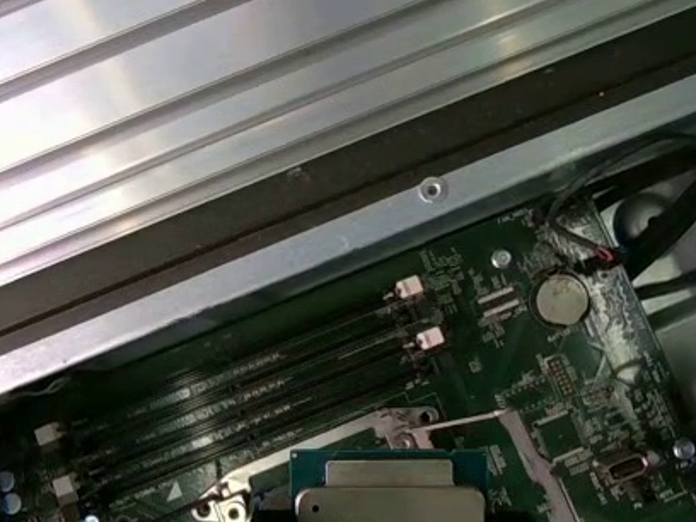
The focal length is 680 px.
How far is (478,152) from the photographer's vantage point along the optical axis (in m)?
0.127

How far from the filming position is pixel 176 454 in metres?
0.266

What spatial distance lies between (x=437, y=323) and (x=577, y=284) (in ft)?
0.185

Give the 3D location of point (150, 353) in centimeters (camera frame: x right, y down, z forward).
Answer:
(-7.9, 3.7, 27.0)

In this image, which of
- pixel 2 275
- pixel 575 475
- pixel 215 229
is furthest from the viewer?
pixel 2 275

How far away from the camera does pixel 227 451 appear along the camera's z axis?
26.5 centimetres

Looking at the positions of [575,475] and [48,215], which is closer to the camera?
[575,475]

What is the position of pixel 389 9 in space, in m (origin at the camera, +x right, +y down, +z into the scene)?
(0.018, -0.108, 0.289)

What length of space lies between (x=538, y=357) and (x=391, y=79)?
129 mm

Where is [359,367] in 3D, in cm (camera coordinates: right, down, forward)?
(0.4, 4.2, 26.7)

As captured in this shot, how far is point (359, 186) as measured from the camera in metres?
0.125

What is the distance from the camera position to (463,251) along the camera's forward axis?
0.273 m

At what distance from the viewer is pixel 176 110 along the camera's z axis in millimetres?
289

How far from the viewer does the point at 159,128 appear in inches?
11.34

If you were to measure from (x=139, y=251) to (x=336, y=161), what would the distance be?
0.132 feet

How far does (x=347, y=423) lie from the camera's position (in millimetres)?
265

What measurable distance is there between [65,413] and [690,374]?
0.253m

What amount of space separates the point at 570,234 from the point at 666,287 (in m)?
0.052

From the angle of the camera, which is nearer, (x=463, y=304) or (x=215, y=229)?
(x=215, y=229)

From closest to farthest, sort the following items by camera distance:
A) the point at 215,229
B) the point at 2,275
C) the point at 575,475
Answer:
the point at 215,229 < the point at 575,475 < the point at 2,275

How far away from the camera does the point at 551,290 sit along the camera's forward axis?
10.42 inches

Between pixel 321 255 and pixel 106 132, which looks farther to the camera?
pixel 106 132

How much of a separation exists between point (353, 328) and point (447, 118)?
0.153m
